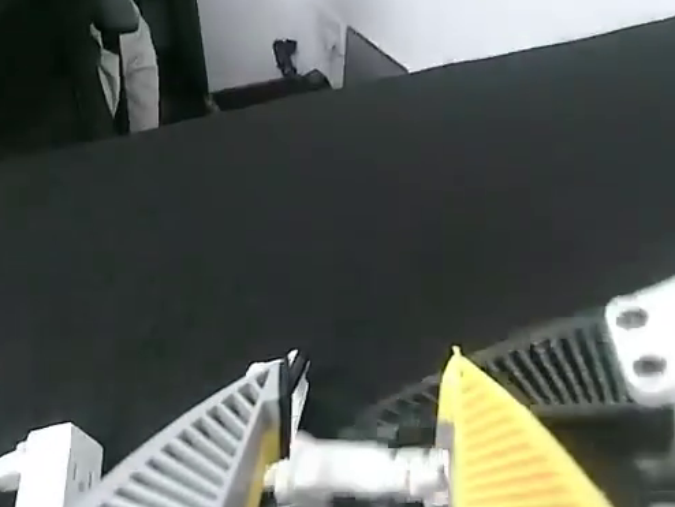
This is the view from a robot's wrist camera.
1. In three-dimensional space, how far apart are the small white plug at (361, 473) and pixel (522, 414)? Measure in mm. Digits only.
42
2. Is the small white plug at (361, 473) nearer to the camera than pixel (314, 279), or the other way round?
small white plug at (361, 473)
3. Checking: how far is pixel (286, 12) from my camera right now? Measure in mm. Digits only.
1375
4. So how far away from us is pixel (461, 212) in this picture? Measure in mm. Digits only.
412
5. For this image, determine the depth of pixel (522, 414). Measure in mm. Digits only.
104
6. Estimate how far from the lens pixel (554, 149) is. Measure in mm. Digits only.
463
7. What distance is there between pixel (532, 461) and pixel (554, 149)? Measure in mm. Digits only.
406
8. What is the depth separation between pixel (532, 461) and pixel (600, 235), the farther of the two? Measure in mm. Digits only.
302
